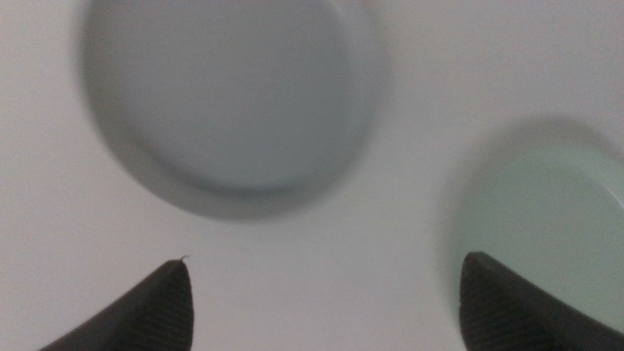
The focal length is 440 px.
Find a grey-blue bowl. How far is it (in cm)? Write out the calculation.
Location: (229, 93)
Opposite edges: (91, 110), (376, 110)
Size in the image = 376 - 91 = 285 px
True size ≈ 18.3 cm
Distance from the camera = focal length × true size / size in the image = 440 × 18.3 / 285 = 28.3 cm
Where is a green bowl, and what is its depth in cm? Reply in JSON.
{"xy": [546, 224], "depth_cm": 32.7}
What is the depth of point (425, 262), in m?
0.309
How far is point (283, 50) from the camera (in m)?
0.294
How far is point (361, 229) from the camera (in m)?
0.302
